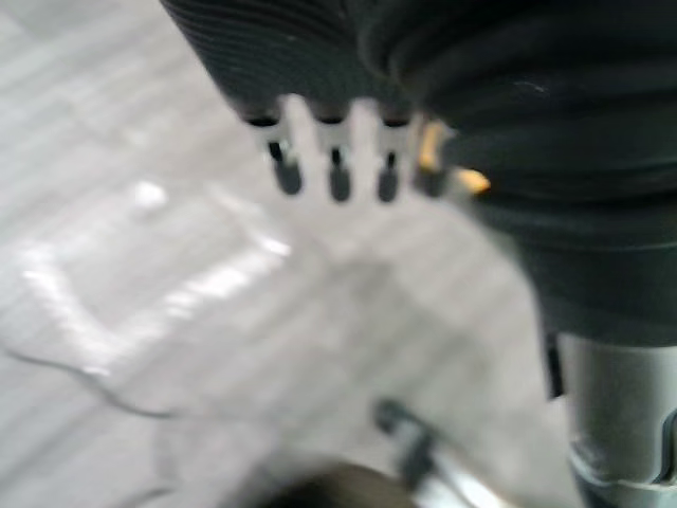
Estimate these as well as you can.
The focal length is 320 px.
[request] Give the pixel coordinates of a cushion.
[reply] no cushion in this image
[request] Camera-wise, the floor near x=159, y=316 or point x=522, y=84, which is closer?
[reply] point x=522, y=84
